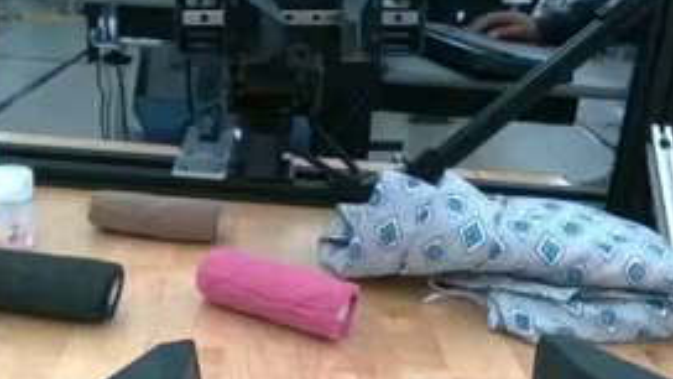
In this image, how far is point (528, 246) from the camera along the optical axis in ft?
1.801

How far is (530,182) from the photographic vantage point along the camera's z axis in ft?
2.793

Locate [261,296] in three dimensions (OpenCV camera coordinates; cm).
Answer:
(-4.9, 6.8, 51.2)

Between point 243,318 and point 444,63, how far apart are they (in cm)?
77.1

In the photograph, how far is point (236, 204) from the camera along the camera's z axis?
741 millimetres

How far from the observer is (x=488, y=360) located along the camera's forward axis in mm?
507

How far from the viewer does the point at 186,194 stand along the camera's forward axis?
2.460 ft

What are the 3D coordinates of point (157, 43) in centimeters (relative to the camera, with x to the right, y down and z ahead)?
(-26.1, -21.1, 115.9)

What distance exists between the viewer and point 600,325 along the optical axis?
54.3 cm

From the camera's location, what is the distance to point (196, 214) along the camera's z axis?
0.644 metres

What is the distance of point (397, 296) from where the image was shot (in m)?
0.582

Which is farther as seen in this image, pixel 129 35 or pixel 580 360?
pixel 129 35

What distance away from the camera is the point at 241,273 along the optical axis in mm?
520

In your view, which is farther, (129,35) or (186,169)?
(129,35)

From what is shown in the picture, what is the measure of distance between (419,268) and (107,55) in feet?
2.545

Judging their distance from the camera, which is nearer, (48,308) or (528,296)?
(48,308)

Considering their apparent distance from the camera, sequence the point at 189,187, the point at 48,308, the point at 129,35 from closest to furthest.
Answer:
the point at 48,308
the point at 189,187
the point at 129,35

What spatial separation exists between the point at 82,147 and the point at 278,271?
1.306ft

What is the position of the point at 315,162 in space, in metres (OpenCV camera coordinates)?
(-0.021, -0.026, 0.779)

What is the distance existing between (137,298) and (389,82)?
0.680m

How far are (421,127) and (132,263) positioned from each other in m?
0.675

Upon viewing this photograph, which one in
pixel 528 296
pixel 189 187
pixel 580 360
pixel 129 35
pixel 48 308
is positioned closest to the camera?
pixel 580 360

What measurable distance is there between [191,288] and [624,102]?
0.473 meters
